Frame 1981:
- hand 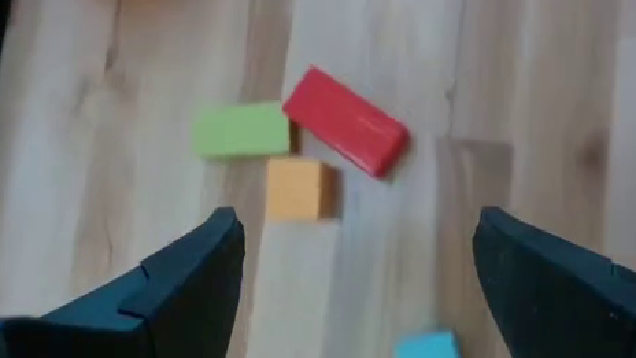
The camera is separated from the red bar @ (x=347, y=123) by 22.6 centimeters.
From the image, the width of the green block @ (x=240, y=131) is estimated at 3.0 centimeters.
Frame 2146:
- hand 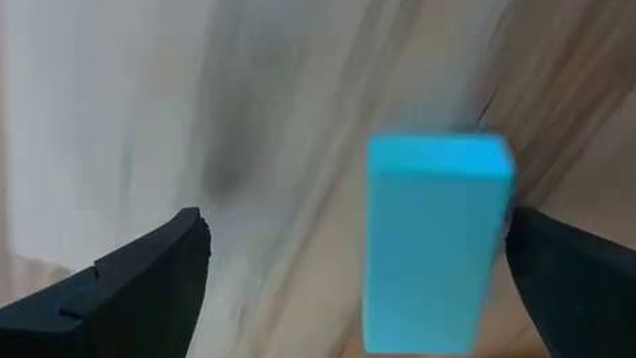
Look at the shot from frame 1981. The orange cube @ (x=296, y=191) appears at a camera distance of 23.8 centimeters.
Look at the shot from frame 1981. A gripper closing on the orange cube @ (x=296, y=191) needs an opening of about 4.3 centimeters.
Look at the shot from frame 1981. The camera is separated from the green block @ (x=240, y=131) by 25.5 centimeters.
